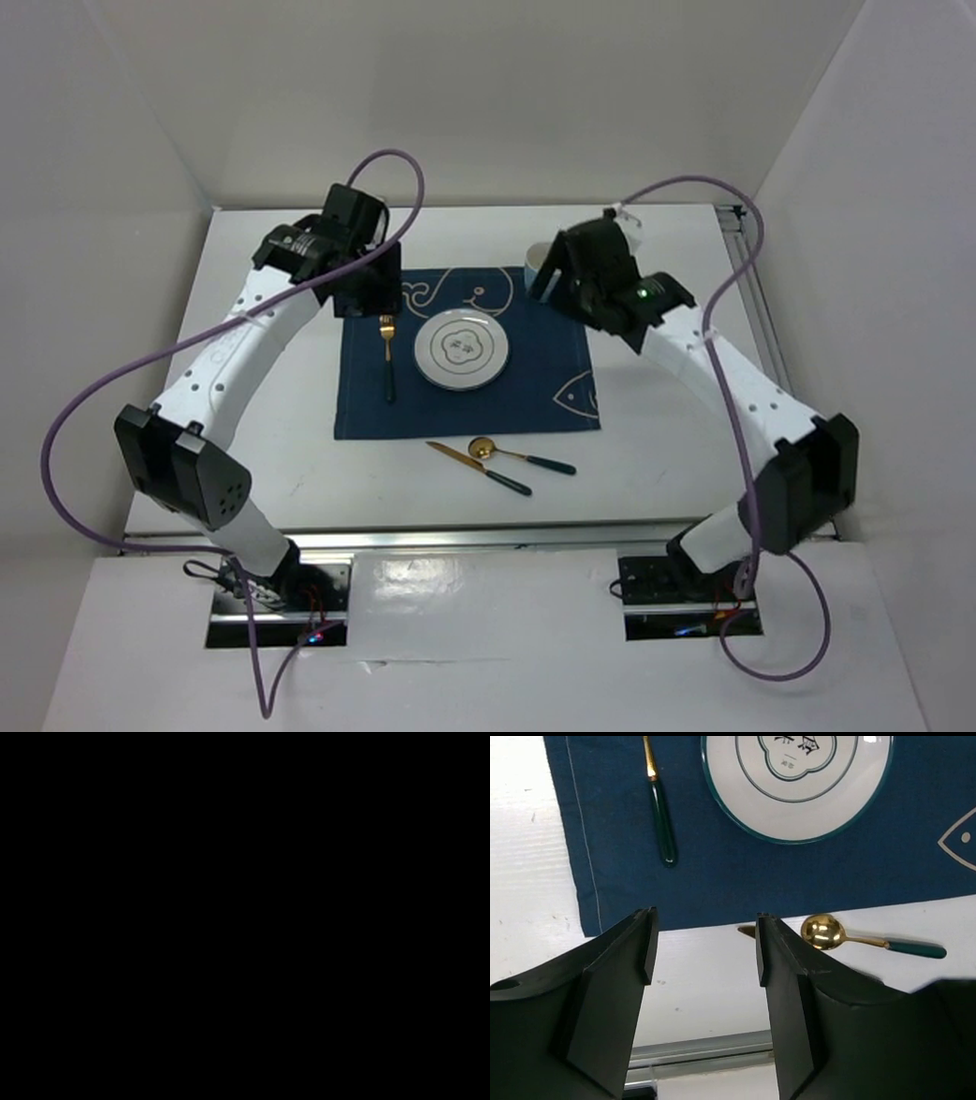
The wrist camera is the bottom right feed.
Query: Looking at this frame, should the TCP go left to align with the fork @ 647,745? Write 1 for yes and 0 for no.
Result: 1
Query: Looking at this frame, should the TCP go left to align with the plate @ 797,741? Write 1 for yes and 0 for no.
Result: 0
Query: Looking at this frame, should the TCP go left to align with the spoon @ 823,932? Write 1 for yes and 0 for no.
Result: 0
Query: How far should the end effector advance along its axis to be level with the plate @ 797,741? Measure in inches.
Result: about 9.2 inches
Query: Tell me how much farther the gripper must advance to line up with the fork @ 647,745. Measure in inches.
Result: about 8.5 inches
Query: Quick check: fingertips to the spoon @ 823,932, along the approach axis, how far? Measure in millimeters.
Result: about 131 millimeters
